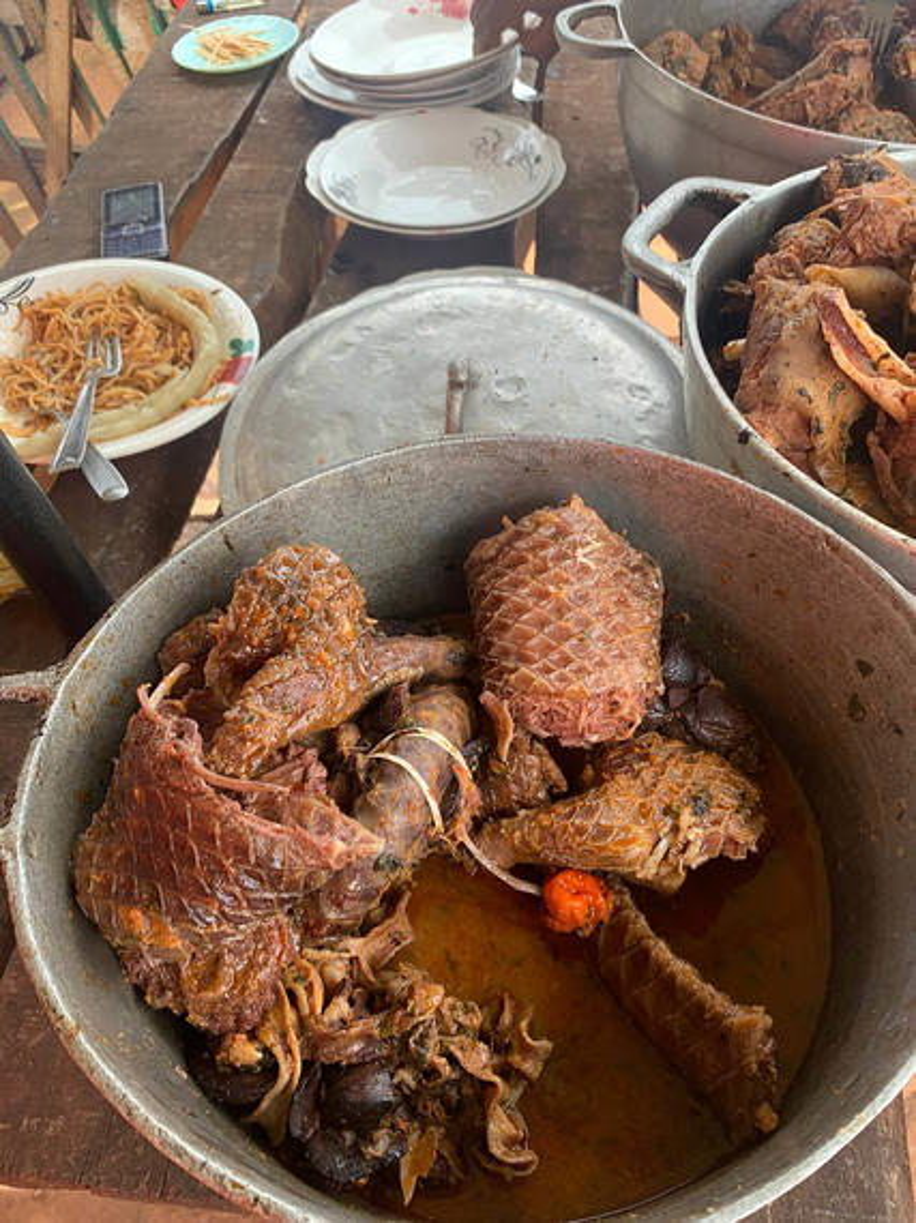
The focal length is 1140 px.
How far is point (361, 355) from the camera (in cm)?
88.8
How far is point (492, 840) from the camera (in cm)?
63.6
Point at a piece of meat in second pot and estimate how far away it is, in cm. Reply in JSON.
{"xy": [640, 816], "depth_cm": 61.5}
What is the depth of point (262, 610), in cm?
60.0
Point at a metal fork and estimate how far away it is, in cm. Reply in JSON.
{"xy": [84, 402], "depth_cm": 86.3}
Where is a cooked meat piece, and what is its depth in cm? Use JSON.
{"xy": [202, 874], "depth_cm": 55.3}
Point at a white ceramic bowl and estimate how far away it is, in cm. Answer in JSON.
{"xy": [436, 168], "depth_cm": 108.9}
